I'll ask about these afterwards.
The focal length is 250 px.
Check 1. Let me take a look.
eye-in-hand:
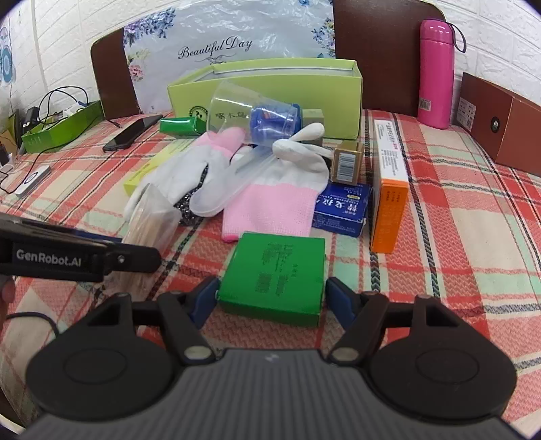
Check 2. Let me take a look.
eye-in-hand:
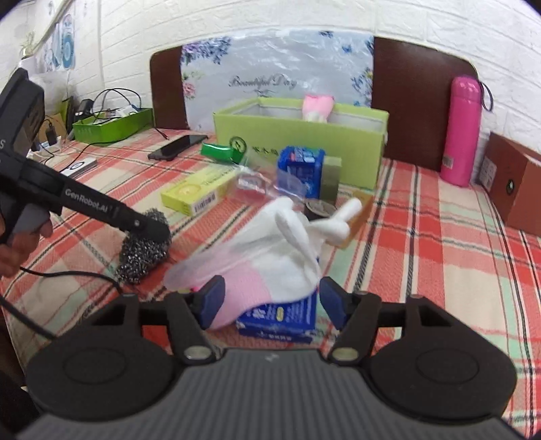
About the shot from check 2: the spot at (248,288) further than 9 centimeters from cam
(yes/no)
Yes
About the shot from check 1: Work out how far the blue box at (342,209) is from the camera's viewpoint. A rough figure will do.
Approximately 20 centimeters.
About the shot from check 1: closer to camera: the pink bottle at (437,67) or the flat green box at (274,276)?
It looks like the flat green box is nearer.
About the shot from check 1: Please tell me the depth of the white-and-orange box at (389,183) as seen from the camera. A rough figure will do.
Somewhere near 15 centimeters.
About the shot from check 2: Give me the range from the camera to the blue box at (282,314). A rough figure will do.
Roughly 17 centimeters from the viewpoint.
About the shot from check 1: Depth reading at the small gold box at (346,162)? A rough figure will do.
Depth: 21 centimeters.
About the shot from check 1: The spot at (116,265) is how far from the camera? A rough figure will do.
It's roughly 12 centimeters from the lens.
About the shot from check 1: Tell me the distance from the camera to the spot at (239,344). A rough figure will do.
Somewhere near 14 centimeters.
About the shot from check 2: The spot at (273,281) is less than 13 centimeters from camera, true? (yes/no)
No
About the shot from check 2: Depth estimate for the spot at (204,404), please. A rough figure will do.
Depth: 4 centimeters.
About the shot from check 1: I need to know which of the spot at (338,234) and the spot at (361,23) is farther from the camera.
The spot at (361,23) is further.
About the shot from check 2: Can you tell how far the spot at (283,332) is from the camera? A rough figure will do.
I'd estimate 17 centimeters.
